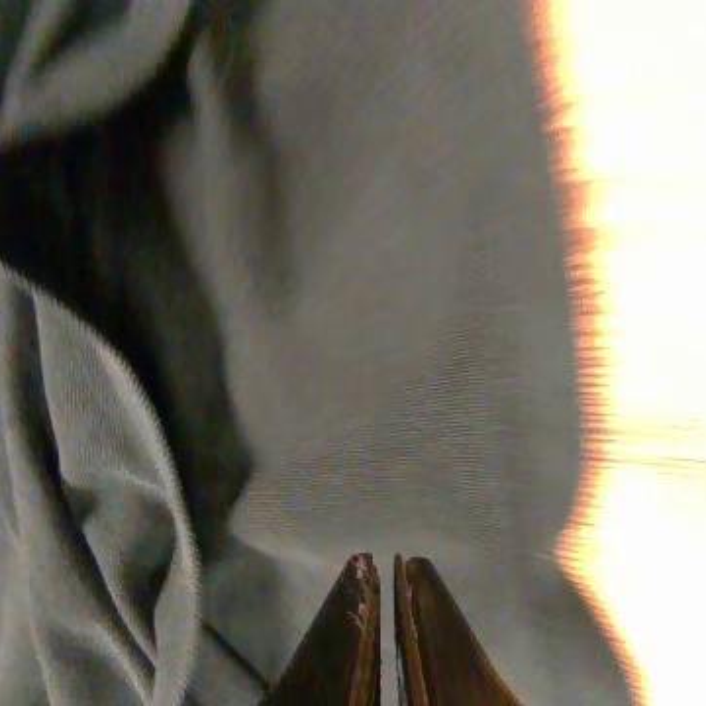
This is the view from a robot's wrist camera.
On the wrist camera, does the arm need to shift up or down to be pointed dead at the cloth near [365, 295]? up
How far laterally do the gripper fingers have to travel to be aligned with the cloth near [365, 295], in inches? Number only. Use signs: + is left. +0.3
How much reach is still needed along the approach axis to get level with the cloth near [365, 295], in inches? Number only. 2.5
